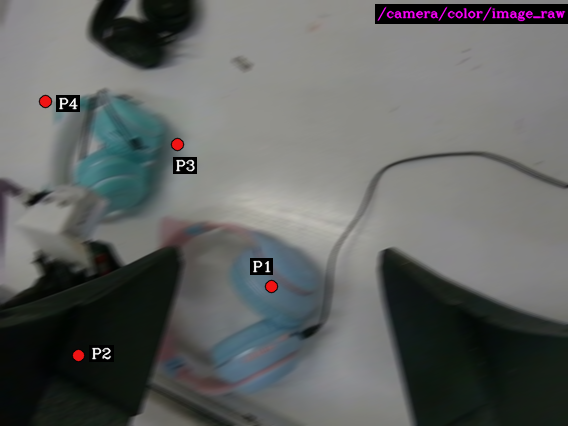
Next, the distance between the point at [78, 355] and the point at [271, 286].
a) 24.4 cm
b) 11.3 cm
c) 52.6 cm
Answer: a) 24.4 cm
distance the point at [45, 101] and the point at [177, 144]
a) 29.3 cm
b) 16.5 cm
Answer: a) 29.3 cm
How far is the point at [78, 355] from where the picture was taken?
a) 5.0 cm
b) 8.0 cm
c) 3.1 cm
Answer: b) 8.0 cm
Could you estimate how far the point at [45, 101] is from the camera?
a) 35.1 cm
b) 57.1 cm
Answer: b) 57.1 cm
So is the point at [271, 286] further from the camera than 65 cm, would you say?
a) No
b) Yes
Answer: a) No
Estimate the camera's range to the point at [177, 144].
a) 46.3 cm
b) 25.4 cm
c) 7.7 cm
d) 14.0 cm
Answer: a) 46.3 cm
